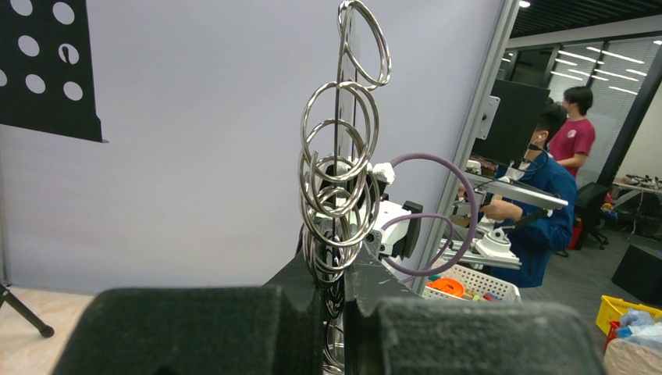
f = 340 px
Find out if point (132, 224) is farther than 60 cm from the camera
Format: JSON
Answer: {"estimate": true}
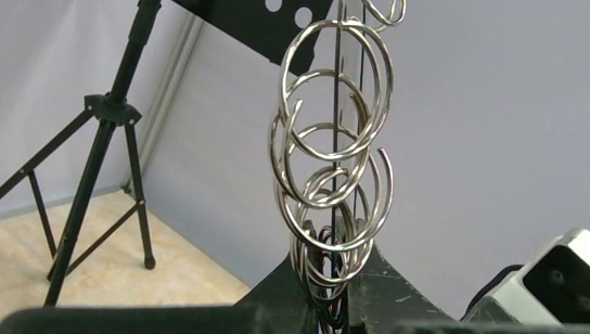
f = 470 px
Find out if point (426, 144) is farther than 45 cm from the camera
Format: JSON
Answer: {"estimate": true}
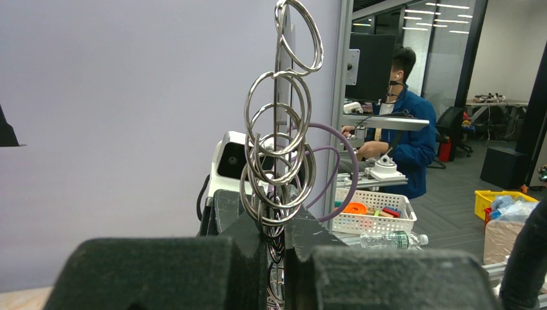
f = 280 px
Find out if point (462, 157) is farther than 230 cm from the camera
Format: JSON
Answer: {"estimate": true}
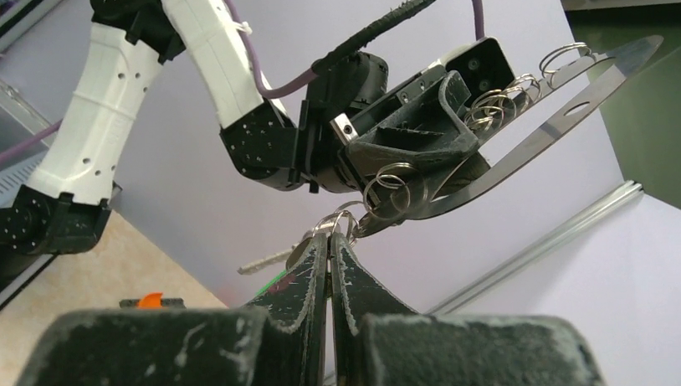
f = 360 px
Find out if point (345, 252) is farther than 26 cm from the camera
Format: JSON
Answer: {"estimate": false}
